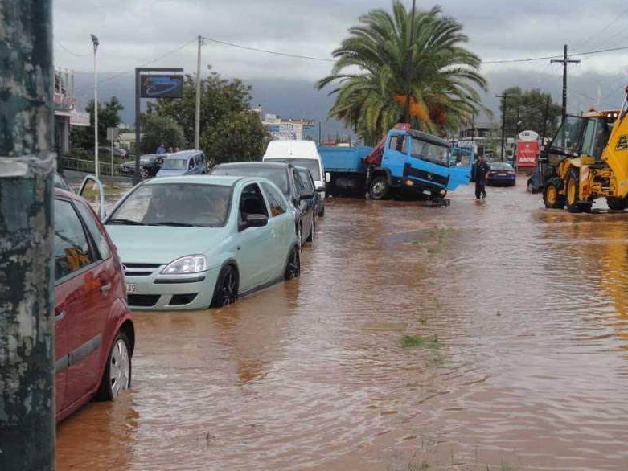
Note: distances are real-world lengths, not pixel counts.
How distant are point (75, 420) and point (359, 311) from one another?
5.09 metres

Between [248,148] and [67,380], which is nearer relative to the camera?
[67,380]

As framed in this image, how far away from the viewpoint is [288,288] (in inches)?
484

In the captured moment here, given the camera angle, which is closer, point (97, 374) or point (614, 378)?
point (97, 374)

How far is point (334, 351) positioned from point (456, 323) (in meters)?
2.01

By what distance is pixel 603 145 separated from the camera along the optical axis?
91.7 feet

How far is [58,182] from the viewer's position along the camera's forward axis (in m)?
6.71

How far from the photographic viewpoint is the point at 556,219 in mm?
26633

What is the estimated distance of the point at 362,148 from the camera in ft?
125

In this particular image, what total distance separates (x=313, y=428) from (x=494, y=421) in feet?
3.70

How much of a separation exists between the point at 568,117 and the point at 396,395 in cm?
2461

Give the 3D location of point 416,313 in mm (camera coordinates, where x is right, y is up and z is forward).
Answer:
(1117, -858, 10572)

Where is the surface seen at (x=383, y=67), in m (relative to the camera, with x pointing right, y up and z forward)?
(3.15, 7.63, 43.97)

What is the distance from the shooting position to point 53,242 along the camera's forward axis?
6.91ft

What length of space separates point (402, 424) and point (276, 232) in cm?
626

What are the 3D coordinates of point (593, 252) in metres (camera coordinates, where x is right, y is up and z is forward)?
(5.07, -0.31, 17.57)

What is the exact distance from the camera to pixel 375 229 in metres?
23.4

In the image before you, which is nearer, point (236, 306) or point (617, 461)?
point (617, 461)

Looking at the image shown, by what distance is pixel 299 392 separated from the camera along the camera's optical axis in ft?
22.5

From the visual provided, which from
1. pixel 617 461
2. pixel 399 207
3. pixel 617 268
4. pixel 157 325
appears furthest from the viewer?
pixel 399 207

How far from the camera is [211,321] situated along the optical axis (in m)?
9.56

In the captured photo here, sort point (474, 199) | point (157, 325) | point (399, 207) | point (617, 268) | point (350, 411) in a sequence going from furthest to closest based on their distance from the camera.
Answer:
point (474, 199), point (399, 207), point (617, 268), point (157, 325), point (350, 411)

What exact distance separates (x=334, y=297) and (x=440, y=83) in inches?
1402
